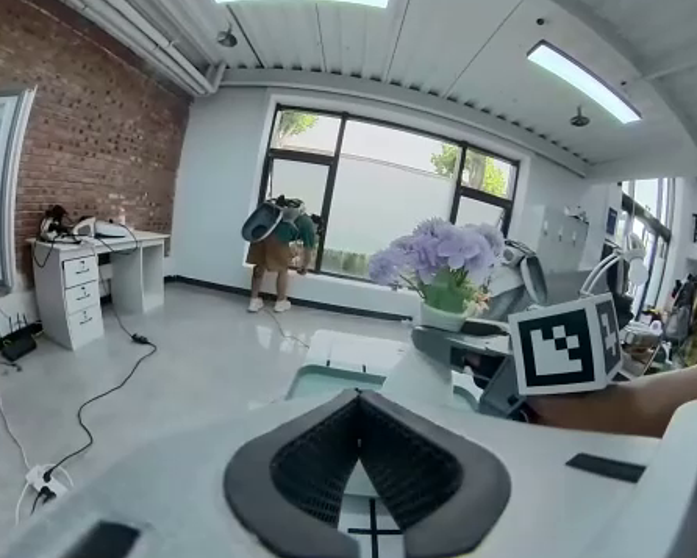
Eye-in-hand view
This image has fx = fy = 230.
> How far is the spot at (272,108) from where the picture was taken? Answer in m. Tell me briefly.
The spot at (272,108) has a depth from the camera of 2.544 m.
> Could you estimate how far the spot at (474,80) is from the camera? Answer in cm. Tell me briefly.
In camera coordinates, the spot at (474,80) has a depth of 182.9 cm.
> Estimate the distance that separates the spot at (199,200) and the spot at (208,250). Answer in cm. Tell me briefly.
The 3D distance between the spot at (199,200) and the spot at (208,250) comes to 65.3 cm.
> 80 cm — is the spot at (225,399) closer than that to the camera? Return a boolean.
false
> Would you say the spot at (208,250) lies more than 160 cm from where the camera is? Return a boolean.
true
